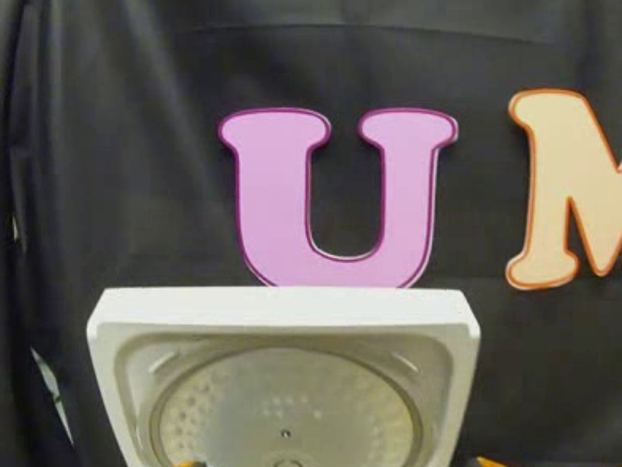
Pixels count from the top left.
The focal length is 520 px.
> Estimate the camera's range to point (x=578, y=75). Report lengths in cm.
58.9
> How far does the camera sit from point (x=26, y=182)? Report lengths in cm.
58.0
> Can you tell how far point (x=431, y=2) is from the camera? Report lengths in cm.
59.4
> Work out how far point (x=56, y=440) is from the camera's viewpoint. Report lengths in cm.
60.7
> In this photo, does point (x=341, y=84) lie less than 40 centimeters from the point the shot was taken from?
No
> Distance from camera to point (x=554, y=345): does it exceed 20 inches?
Yes
